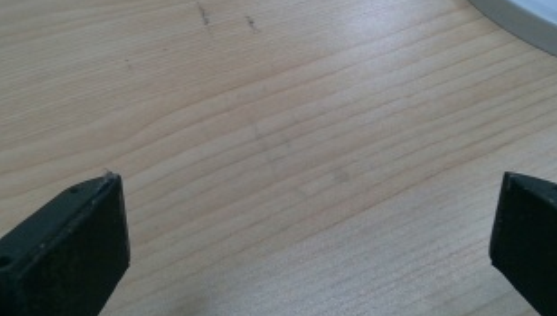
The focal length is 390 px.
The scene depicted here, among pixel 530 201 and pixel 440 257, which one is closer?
pixel 530 201

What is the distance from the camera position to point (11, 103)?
0.178 meters

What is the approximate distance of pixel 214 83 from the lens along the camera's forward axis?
17.7 cm

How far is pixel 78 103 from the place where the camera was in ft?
0.575

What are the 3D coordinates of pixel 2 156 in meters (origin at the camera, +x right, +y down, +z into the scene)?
(-0.116, -0.001, 0.160)

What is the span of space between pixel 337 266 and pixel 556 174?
84mm

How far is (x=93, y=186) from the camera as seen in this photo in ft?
0.274

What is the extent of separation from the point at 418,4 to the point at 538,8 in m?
0.052

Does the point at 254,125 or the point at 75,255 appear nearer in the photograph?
the point at 75,255

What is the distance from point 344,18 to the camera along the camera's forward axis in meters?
0.199

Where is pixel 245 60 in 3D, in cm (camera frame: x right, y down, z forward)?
(-1.6, -4.6, 18.5)

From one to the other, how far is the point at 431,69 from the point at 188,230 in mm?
122

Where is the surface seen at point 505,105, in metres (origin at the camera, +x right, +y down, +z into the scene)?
(0.090, -0.021, 0.158)

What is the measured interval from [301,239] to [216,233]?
0.029 metres

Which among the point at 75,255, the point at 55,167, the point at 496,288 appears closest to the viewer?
the point at 75,255

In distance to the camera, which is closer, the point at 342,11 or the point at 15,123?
the point at 15,123

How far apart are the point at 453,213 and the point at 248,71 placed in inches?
4.12

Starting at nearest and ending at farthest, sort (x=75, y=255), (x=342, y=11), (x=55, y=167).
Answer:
1. (x=75, y=255)
2. (x=55, y=167)
3. (x=342, y=11)

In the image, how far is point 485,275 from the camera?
0.119 meters

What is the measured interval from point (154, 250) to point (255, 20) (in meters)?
0.129

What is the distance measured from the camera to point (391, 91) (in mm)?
167

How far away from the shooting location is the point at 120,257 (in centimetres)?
9.0

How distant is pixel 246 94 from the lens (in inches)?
6.76
